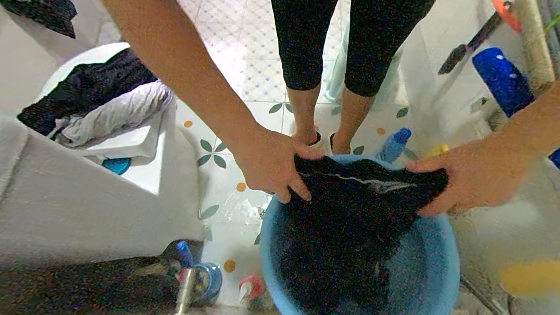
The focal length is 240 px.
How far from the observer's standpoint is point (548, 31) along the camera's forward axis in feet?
1.377

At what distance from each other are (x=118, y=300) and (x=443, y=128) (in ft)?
3.723

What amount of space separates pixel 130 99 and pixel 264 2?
48.83 inches

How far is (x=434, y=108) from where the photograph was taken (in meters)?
0.926

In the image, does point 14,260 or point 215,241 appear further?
point 215,241

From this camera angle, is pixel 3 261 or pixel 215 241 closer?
pixel 3 261

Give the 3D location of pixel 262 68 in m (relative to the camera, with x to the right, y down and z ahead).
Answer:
(-0.098, -0.485, 1.286)

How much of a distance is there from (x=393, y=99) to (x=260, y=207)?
81.5cm

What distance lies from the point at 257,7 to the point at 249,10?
0.058 meters

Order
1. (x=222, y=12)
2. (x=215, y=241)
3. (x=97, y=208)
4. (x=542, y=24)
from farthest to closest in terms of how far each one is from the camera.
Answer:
(x=222, y=12)
(x=215, y=241)
(x=97, y=208)
(x=542, y=24)

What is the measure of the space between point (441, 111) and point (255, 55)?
94.2 centimetres

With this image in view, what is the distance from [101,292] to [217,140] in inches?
26.38

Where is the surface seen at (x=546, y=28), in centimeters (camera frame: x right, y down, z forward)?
(48.4, -23.4, 42.8)

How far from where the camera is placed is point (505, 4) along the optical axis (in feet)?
2.021

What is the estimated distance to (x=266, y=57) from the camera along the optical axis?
4.304ft

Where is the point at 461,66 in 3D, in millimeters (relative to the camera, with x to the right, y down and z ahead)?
(615, -310, 799)

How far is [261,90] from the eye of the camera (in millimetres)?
1184

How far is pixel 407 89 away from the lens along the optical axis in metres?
1.125

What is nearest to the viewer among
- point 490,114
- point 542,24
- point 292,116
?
point 542,24

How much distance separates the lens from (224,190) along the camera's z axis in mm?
968

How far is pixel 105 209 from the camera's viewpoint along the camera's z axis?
725 mm

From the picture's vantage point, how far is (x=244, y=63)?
129.8 cm
